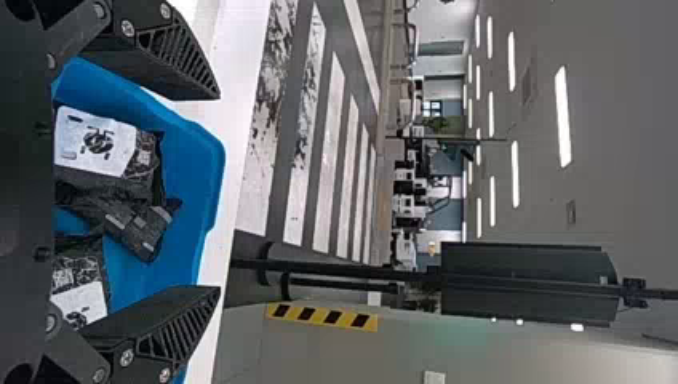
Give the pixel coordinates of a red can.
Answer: Not in frame.
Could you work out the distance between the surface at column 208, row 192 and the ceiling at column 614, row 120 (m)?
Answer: 3.86
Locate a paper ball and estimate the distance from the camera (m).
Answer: Not visible.
